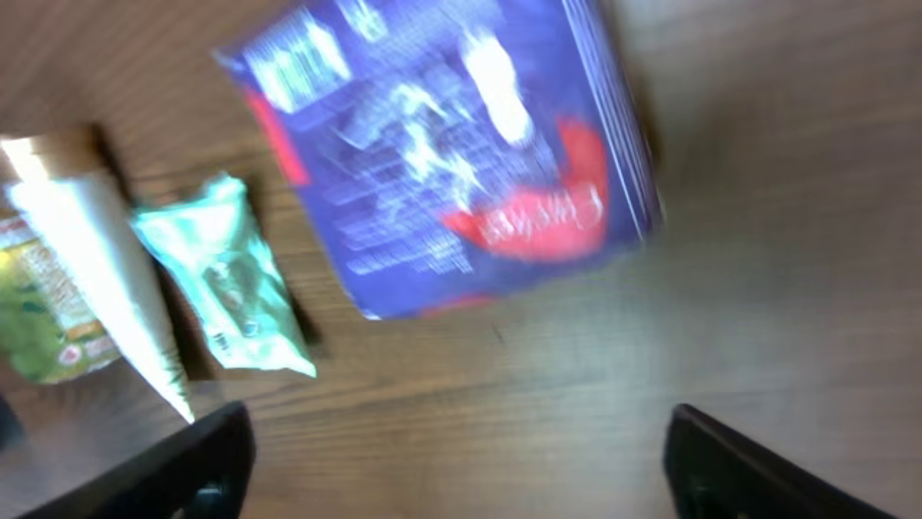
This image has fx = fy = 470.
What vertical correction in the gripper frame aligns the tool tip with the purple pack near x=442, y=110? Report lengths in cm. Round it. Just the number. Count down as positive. -5
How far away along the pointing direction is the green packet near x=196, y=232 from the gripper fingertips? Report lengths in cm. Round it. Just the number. 16
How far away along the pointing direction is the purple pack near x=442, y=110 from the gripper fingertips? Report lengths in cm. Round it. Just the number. 8
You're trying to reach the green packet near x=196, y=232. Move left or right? left
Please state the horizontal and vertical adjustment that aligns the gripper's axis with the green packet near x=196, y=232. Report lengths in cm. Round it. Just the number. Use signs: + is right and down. -14, 2
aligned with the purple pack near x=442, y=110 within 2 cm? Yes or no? no
